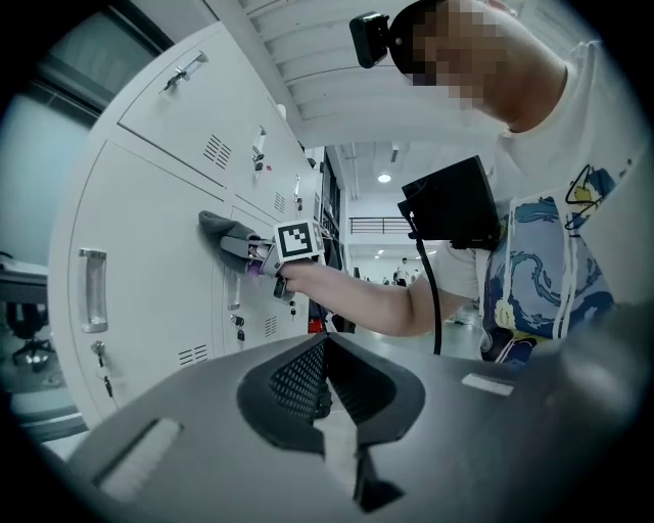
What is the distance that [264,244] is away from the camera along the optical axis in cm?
25.9

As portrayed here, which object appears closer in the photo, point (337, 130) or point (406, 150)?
point (337, 130)

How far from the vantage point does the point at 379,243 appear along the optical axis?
18.254ft

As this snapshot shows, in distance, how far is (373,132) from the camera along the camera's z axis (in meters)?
1.26

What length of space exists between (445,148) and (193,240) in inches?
222.05

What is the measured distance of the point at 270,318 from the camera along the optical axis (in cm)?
48.9

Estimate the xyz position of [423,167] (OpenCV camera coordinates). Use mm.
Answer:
(3116, -3033, 4081)

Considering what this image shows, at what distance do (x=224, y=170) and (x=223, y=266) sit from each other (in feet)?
0.73

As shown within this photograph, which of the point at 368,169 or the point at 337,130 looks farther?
the point at 368,169

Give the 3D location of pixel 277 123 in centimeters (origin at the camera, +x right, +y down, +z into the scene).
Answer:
(-18.7, -51.6, 45.1)

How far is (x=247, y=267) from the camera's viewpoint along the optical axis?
28.3 centimetres

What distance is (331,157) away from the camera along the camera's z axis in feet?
13.27

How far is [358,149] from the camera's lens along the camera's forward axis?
3948mm

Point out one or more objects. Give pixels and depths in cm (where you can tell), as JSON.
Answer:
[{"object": "cloth", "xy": [221, 227], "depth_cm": 25.5}, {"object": "locker door", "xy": [153, 266]}]

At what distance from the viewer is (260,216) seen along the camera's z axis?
431 millimetres

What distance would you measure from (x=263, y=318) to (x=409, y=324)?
41.2 centimetres

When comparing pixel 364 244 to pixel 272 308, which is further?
pixel 364 244

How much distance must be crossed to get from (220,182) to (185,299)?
0.26 metres
